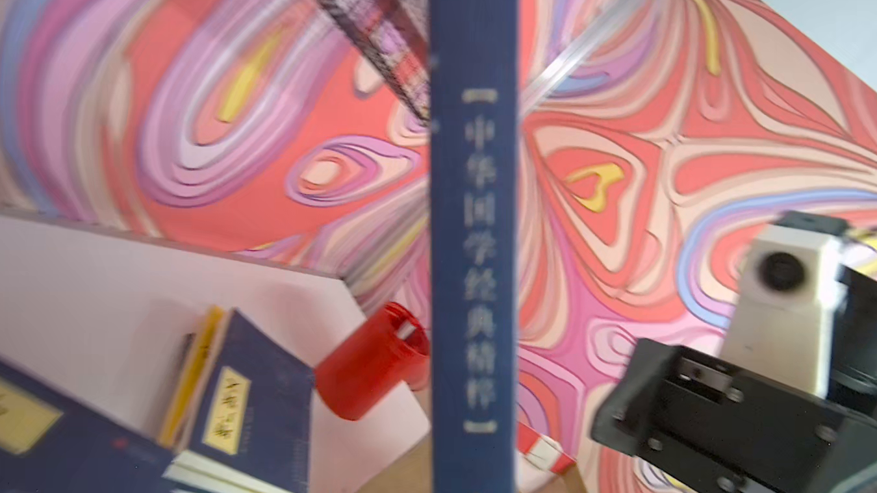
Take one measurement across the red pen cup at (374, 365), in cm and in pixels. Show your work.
Real span ≈ 9.7 cm
Edges: (350, 335), (392, 387)
Span in the image = √((392 − 350)² + (387 − 335)²) = 67 px
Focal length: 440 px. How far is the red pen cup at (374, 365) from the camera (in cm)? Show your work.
Depth = focal length × real span ÷ span in the image = 440 × 9.7 ÷ 67 = 63.7 cm
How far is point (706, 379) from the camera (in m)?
0.260
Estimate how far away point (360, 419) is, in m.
0.699
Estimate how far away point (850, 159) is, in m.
0.713
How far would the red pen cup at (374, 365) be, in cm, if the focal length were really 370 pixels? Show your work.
Depth = focal length × real span ÷ span in the image = 370 × 9.7 ÷ 67 = 53.6 cm
